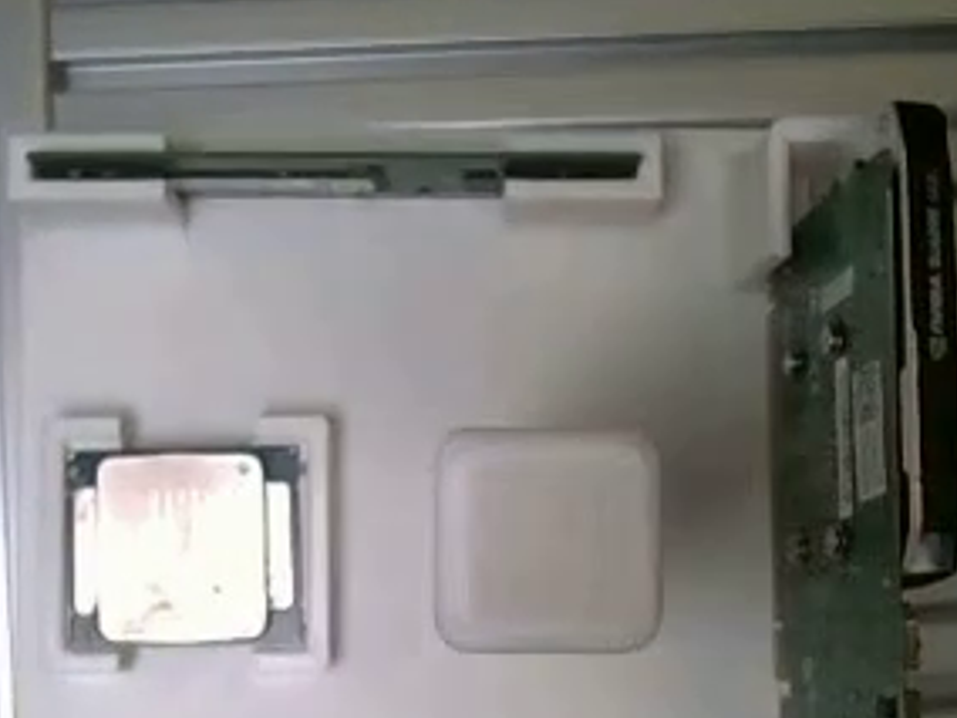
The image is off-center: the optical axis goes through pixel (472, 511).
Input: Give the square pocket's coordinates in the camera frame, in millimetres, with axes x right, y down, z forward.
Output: 10, 3, 169
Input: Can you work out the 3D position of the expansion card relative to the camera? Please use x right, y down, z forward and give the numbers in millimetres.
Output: 74, 4, 255
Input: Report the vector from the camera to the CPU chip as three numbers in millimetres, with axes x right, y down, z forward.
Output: -65, 5, 298
